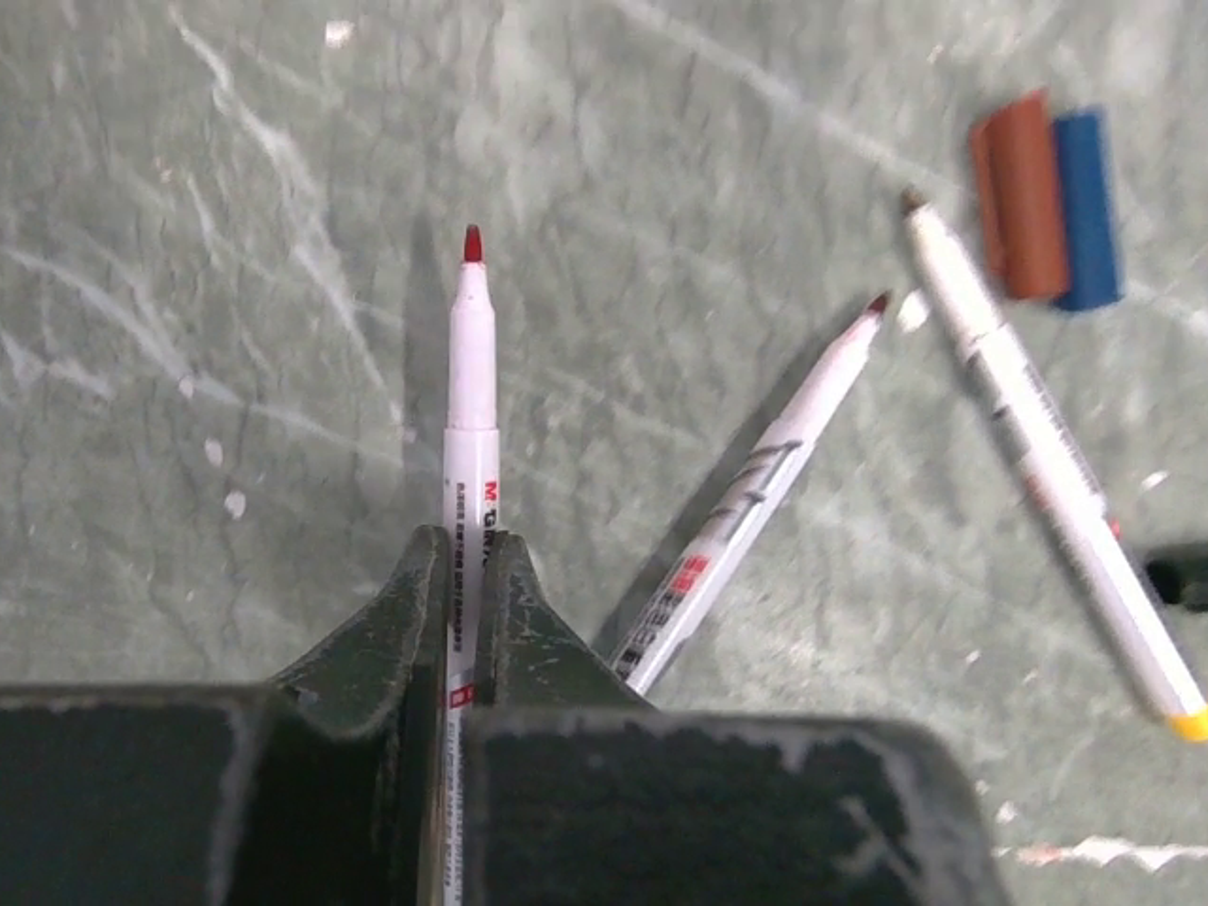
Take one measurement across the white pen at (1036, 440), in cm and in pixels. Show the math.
Real size ≈ 13.4 cm
Opposite edges: (904, 191), (1196, 741)
Size in pixels = √((1196 - 904)² + (741 - 191)²) = 623 px
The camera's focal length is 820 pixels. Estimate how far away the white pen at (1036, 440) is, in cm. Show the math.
Distance = focal length · real size / size in pixels = 820 · 13.4 / 623 = 17.6 cm
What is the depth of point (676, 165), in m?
0.17
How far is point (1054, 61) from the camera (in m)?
0.18
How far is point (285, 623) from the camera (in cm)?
15.8
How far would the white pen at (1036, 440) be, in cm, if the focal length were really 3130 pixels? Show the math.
Distance = focal length · real size / size in pixels = 3130 · 13.4 / 623 = 67.3 cm
